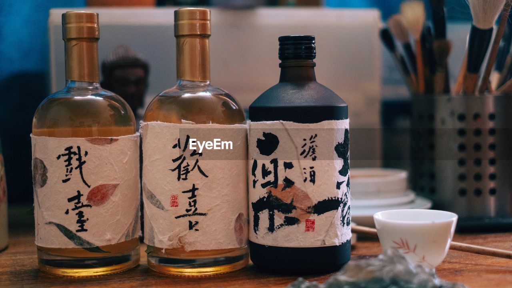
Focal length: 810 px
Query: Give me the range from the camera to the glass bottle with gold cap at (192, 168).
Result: Maybe 66.8 cm.
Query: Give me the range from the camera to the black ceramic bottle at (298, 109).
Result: Maybe 65.5 cm.
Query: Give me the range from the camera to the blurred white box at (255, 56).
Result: Maybe 93.4 cm.
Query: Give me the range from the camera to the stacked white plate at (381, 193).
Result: Maybe 81.6 cm.
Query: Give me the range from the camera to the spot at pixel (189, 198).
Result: Maybe 66.9 cm.
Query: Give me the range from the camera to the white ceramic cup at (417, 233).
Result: Maybe 64.7 cm.
